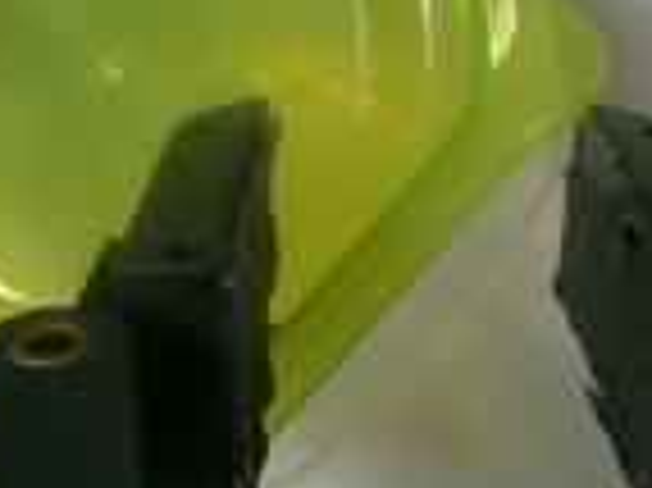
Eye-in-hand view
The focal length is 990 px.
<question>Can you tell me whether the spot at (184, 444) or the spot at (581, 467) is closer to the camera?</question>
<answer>Looks like the spot at (184, 444).</answer>
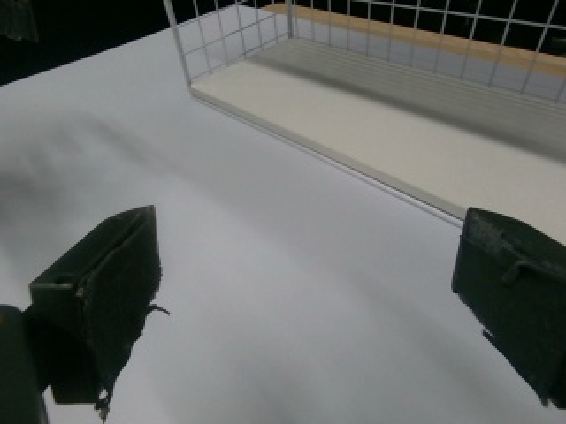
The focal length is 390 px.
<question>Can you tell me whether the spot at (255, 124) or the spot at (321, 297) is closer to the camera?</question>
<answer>Looks like the spot at (321, 297).</answer>
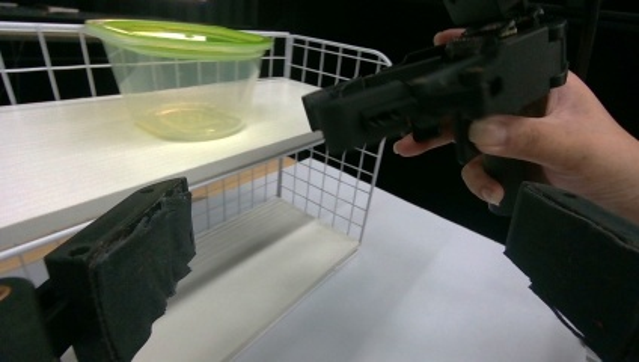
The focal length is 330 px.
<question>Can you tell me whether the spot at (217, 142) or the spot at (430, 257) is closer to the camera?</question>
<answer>Looks like the spot at (217, 142).</answer>
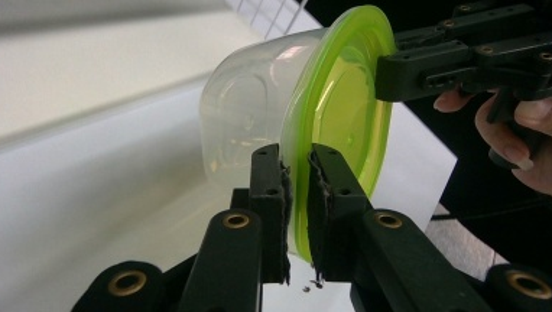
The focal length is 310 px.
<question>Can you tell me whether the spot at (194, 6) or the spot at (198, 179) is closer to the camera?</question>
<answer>Looks like the spot at (198, 179).</answer>
